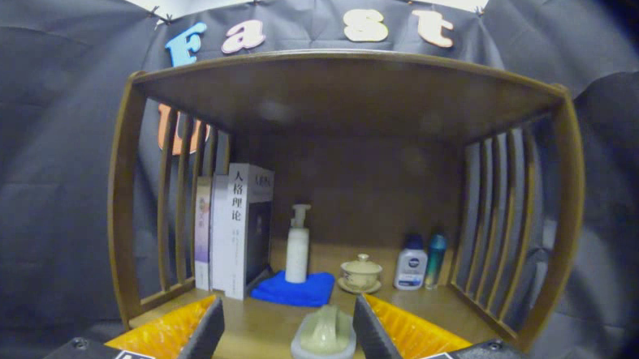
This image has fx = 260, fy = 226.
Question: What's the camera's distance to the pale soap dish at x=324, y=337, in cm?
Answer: approximately 23.6cm

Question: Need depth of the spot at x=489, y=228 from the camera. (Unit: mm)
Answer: approximately 379mm

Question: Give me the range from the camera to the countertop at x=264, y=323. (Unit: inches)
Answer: approximately 12.6in

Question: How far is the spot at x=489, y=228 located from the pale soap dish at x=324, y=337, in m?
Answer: approximately 0.342m

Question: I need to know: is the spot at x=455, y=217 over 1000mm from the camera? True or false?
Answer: false

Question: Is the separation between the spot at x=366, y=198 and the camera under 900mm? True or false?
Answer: true

